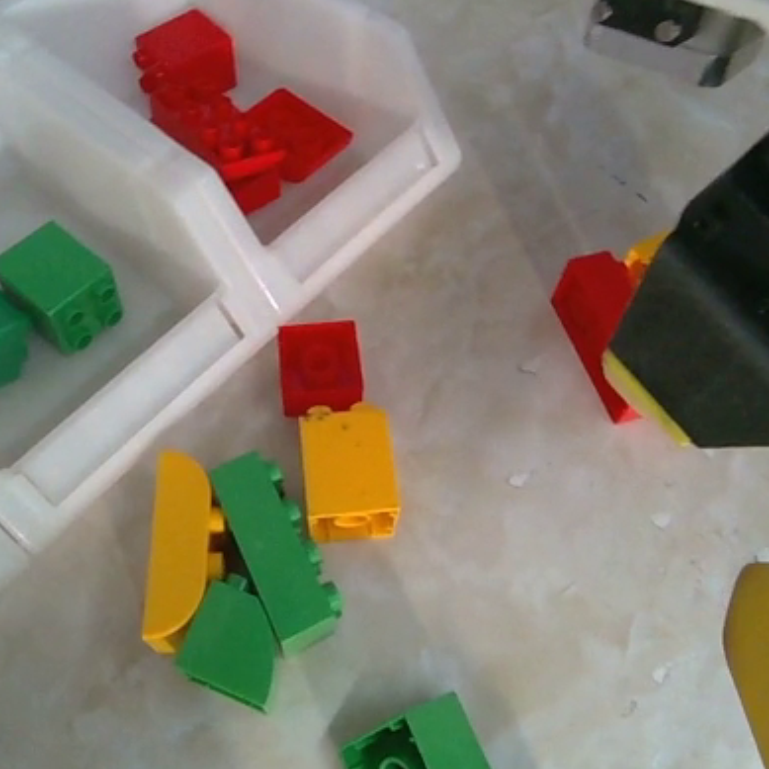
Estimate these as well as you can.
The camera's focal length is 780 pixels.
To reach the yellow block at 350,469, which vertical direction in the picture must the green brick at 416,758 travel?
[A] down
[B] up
[B]
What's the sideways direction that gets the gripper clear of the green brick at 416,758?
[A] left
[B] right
[A]
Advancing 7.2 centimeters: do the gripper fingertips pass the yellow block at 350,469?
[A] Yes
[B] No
[B]
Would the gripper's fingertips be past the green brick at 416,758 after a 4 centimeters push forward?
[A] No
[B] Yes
[A]
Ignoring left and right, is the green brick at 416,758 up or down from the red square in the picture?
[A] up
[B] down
[B]
